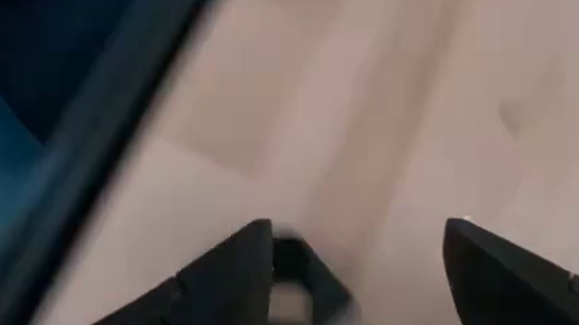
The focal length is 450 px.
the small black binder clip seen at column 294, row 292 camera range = 5.6 in
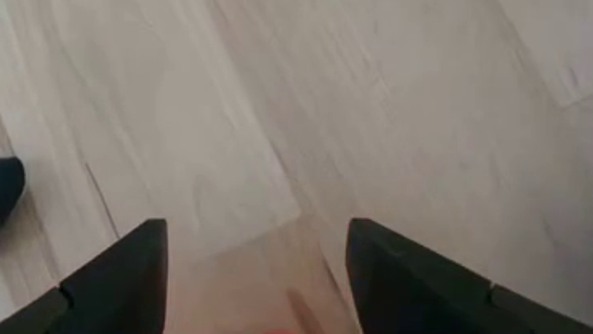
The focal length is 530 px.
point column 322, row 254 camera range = 7.6 in
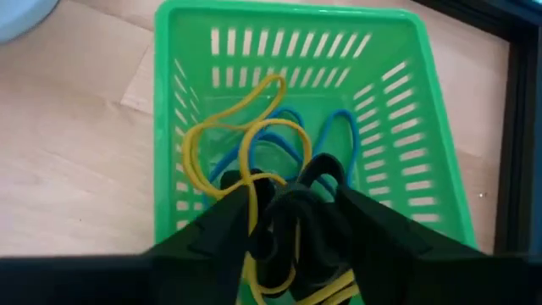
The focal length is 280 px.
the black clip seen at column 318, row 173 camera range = 5.1 in
